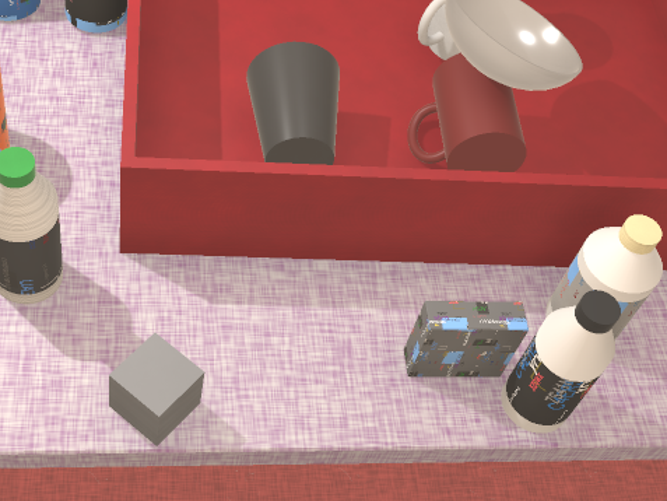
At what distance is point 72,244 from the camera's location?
3.081 ft

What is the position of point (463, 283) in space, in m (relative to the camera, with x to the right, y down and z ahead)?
(0.117, 0.030, 0.986)

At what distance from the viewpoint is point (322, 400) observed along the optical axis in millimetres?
892

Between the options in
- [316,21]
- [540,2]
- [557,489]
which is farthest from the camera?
[557,489]

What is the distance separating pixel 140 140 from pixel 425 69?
0.32m

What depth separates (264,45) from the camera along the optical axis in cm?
111.8

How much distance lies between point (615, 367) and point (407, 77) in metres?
0.37

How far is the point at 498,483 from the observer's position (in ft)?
5.44

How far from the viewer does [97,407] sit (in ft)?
2.80

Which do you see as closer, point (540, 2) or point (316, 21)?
point (316, 21)

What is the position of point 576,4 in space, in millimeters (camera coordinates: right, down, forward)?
(272, -276, 1233)

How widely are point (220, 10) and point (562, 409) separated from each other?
0.55m

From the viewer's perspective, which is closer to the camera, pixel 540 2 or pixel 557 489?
pixel 540 2

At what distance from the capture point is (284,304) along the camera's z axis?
94.0 cm

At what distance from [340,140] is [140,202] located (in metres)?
0.25

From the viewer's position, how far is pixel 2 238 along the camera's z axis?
0.82m

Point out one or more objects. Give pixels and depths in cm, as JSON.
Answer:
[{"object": "mug", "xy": [471, 121], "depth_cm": 99.2}, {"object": "cube", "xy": [155, 388], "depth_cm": 81.4}, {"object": "bottle", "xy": [561, 363], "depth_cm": 82.5}]

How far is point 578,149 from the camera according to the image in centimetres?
110.3
